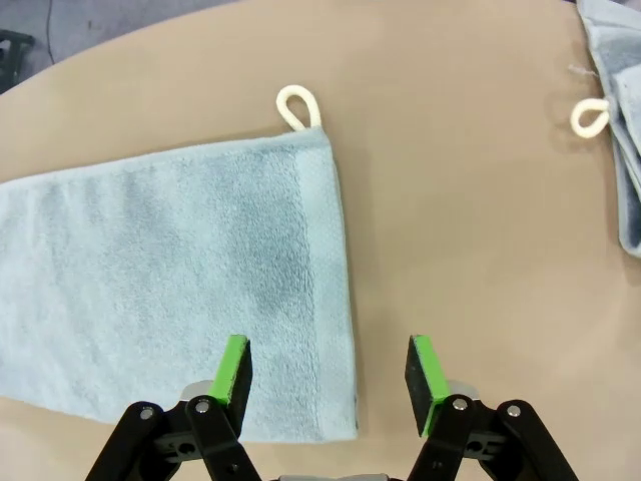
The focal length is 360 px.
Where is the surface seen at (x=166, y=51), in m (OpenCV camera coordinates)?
(-0.093, -0.118, 0.181)

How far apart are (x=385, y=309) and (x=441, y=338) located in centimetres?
3.8

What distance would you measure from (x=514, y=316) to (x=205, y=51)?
0.235 meters

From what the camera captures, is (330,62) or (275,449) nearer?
(330,62)

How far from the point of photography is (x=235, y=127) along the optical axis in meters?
0.186

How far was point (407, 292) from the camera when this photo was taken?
19.2cm

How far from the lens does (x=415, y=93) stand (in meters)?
0.177

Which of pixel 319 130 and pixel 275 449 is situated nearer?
pixel 319 130

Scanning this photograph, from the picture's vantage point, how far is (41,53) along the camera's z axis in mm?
1043

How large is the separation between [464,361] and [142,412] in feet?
0.565

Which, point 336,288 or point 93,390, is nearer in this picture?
point 336,288

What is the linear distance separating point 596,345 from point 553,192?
11.0 cm

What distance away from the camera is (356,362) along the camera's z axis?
0.656ft

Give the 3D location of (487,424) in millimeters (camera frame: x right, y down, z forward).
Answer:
(46, 49, 87)

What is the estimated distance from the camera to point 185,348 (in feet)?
0.672

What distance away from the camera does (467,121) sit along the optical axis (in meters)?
0.177

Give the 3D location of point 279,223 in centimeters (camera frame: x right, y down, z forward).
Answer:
(-2.2, -1.3, 19.0)

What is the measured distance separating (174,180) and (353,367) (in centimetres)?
14.6

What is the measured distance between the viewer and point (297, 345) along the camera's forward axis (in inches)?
7.83

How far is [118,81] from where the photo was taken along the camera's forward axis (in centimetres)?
18.5

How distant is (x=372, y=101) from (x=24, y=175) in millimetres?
247
